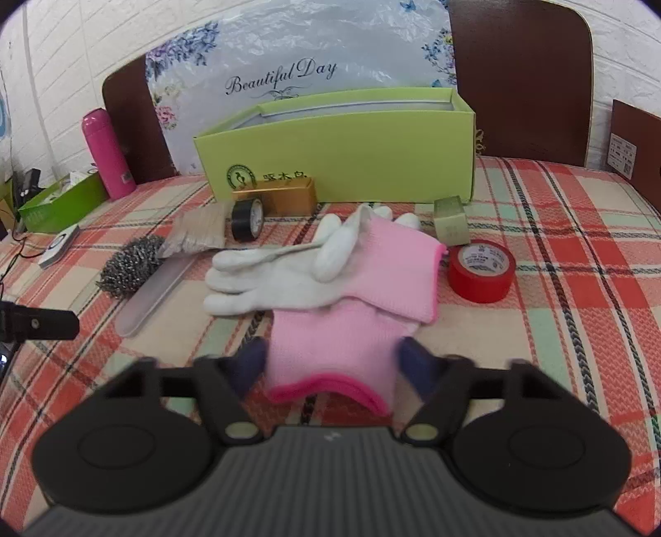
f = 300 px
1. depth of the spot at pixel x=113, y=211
About 42.0 cm.
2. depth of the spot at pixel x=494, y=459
About 4.3 cm.
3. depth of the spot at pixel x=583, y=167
About 31.8 cm.
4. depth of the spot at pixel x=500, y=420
About 5.4 cm.
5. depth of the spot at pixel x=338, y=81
About 35.4 cm.
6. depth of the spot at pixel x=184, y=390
About 7.8 cm.
